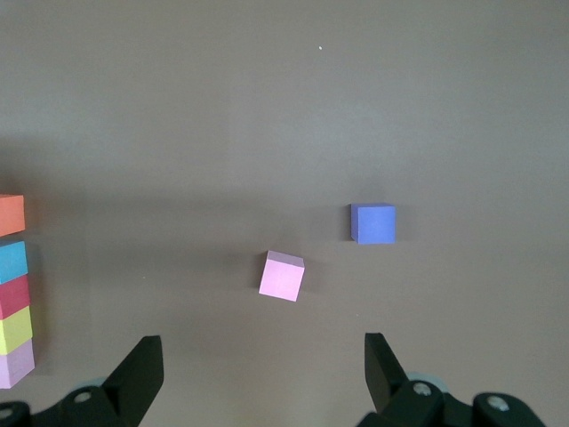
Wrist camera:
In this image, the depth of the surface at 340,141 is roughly 0.586 m.
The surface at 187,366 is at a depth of 0.642 m.
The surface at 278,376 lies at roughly 0.647 m from the camera.
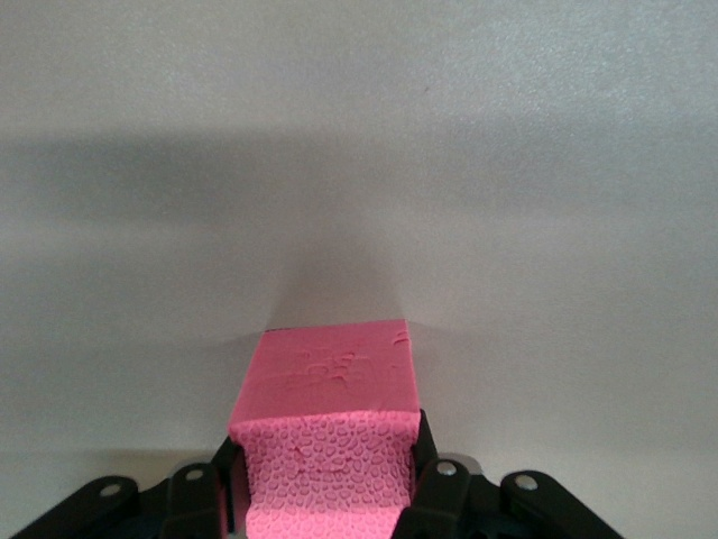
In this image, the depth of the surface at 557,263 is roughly 0.168 m.
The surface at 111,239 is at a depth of 0.169 m.
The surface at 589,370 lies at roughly 0.184 m from the camera.
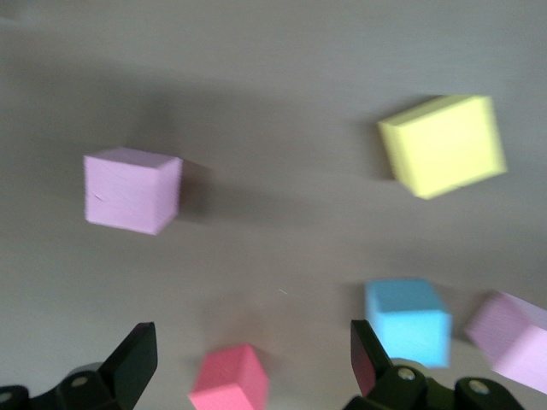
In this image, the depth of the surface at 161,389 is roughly 0.426 m.
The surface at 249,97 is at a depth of 0.303 m.
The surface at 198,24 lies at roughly 0.286 m from the camera.
